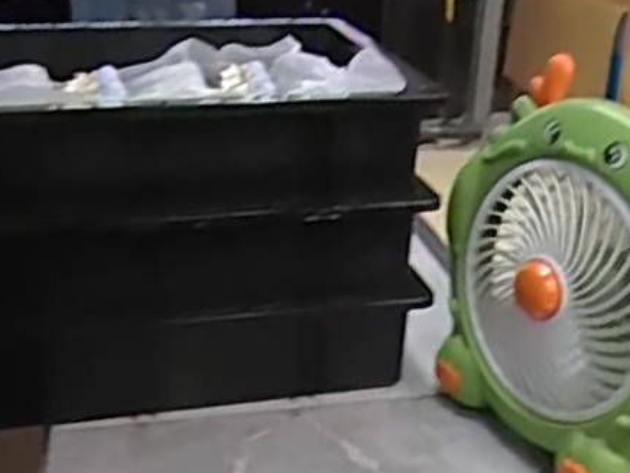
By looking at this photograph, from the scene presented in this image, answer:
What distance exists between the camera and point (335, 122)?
0.680 metres

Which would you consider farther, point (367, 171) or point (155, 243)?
point (367, 171)

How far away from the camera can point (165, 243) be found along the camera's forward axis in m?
0.690

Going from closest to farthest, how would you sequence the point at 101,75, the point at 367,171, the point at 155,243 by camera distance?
the point at 155,243
the point at 367,171
the point at 101,75

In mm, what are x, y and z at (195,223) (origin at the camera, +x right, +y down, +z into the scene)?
(-89, -10, 682)

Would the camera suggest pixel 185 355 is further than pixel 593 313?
Yes

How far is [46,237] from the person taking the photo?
26.81 inches

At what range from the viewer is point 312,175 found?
765 millimetres

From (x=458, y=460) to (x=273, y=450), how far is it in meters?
0.139

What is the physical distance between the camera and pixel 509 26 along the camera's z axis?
4.524 ft

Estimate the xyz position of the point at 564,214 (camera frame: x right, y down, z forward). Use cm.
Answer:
(16.9, -1.5, 62.4)

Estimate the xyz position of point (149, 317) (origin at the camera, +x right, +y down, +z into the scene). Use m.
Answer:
(-0.129, 0.063, 0.717)

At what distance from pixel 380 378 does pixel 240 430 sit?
5.04 inches

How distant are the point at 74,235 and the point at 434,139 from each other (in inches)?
33.05

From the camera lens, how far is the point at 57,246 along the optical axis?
2.241 feet

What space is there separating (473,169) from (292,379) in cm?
23.3

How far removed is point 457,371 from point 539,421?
0.096m

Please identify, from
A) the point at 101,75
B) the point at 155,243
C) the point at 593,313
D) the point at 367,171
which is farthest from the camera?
the point at 101,75

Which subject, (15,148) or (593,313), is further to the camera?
(15,148)

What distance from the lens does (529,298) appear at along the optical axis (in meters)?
0.639

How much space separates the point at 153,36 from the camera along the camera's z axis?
1100 millimetres

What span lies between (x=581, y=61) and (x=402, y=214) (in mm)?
837

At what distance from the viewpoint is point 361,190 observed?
0.813m
